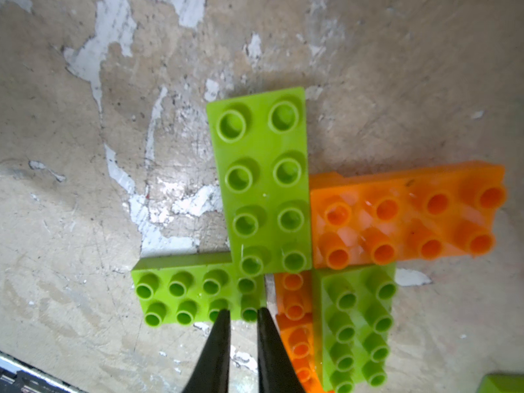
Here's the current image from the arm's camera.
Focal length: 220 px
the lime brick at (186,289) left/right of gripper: Left
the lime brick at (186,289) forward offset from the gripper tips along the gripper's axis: 0.010 meters
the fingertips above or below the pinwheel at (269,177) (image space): Below
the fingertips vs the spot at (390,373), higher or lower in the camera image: Higher
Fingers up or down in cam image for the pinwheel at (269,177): Up
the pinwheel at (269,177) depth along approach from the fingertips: 0.009 meters
